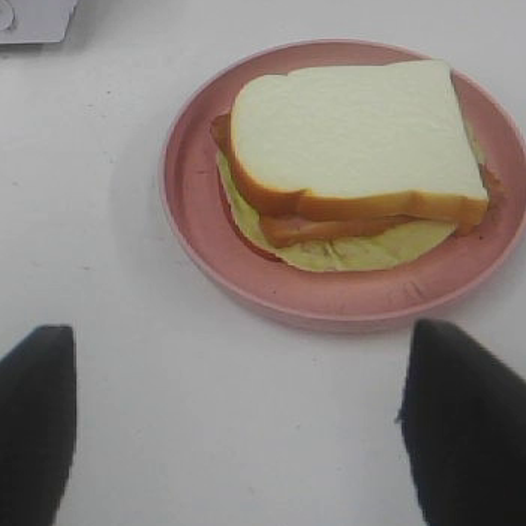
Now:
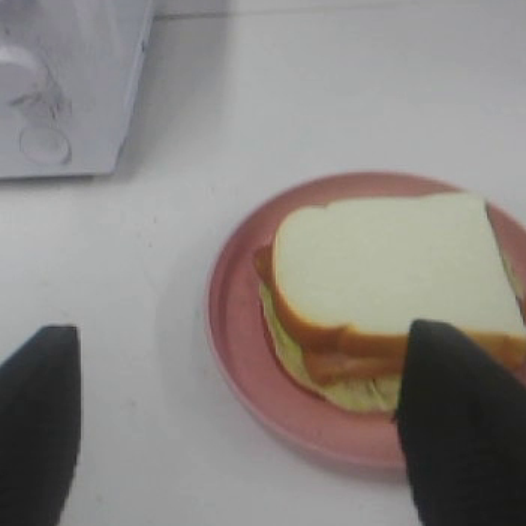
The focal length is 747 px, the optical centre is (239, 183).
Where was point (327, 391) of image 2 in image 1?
[284, 253]
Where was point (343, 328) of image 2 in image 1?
[302, 193]
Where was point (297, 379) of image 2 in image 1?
[254, 243]
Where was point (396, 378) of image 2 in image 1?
[353, 241]
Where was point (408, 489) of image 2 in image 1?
[362, 347]
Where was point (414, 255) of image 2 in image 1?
[375, 120]
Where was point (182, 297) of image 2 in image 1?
[137, 168]
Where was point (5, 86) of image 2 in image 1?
out of view
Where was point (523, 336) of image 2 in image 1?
[482, 198]
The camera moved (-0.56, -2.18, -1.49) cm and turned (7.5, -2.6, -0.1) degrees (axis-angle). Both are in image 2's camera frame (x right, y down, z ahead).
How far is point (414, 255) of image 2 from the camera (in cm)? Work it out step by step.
Match in image 1: (375, 120)
Lens distortion: small
Corrected for the turn = (375, 120) rotated by (-7.5, 2.6, 0.1) degrees = (410, 218)
Parallax in y = 218 - 255 = -37 px
Pixels from centre = 218 - 183 = 35 px
Depth = (focal length · move down - pixels from centre · move ahead) / parallax = (747 · (-2.18) - 35 · (-1.49)) / (-37) = (-1628.46 - (-52.15)) / (-37) = -1576.31 / (-37) = 42.6 cm
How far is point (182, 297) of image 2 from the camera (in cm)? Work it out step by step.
Match in image 1: (137, 168)
Lens distortion: small
Corrected for the turn = (137, 168) rotated by (-7.5, 2.6, 0.1) degrees = (171, 266)
Parallax in y = 266 - 297 = -31 px
Pixels from centre = 266 - 183 = 83 px
Depth = (focal length · move down - pixels from centre · move ahead) / parallax = (747 · (-2.18) - 83 · (-1.49)) / (-31) = (-1628.46 - (-123.67)) / (-31) = -1504.79 / (-31) = 48.5 cm
